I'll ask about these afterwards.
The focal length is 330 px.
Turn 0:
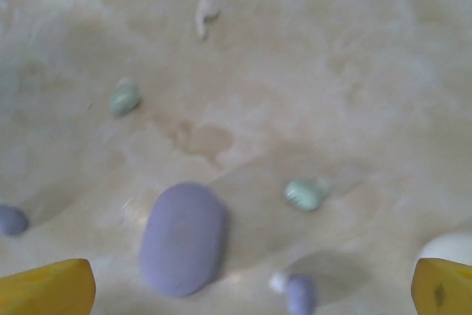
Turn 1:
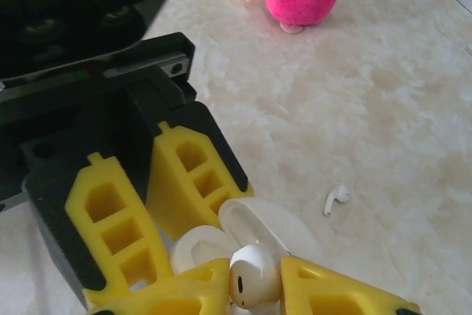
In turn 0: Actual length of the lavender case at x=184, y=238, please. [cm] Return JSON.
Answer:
{"estimate_cm": 6.3}
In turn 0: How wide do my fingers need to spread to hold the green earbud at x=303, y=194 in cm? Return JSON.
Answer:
{"estimate_cm": 2.1}
